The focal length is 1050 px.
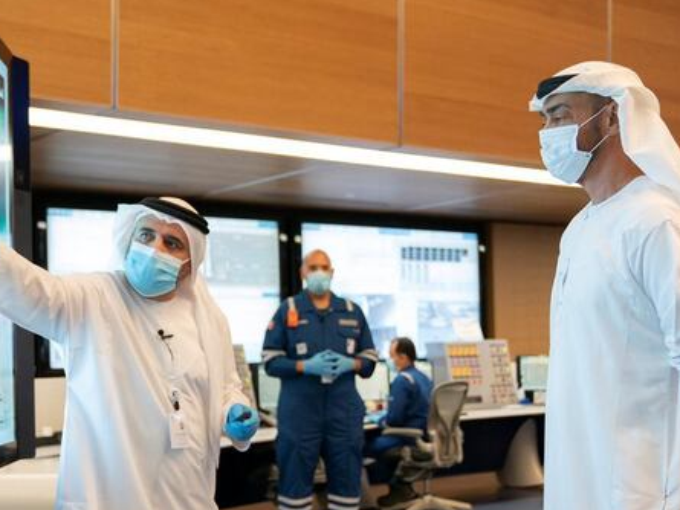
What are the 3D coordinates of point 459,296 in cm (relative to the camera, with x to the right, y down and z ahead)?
(98, 35, 874)

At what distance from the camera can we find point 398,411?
22.8 feet

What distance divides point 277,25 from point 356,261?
10.2ft

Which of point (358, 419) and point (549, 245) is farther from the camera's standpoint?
point (549, 245)

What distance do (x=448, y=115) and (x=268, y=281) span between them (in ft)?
7.30

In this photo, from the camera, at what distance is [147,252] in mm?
2742

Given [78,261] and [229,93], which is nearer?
[229,93]

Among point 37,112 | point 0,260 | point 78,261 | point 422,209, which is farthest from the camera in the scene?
point 422,209

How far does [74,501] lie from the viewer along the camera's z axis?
254 cm

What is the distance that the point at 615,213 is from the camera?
2.30m

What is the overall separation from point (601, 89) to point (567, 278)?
42 centimetres

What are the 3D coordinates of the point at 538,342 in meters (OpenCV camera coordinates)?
(1.71, 0.76, 9.17)

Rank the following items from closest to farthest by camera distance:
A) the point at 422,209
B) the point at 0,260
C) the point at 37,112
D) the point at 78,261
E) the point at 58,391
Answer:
1. the point at 0,260
2. the point at 37,112
3. the point at 58,391
4. the point at 78,261
5. the point at 422,209

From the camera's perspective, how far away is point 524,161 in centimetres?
636

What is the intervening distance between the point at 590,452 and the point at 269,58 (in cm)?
339

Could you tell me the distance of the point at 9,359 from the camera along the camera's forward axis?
7.50 ft

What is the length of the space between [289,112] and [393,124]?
0.70 metres

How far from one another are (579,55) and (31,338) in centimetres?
495

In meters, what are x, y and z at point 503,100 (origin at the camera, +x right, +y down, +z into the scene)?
(0.94, -0.89, 6.22)

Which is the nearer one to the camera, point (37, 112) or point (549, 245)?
point (37, 112)

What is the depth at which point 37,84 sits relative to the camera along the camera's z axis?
437cm

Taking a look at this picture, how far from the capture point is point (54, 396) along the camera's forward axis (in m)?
5.44

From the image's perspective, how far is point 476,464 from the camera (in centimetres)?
851
